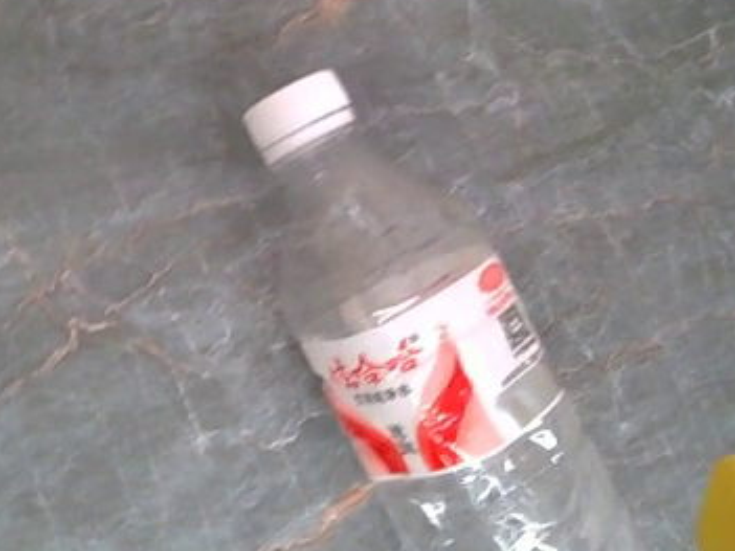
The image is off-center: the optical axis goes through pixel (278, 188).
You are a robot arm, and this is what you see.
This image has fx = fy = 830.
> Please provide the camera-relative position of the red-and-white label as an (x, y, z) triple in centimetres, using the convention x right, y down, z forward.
[3.7, 5.4, 22.7]
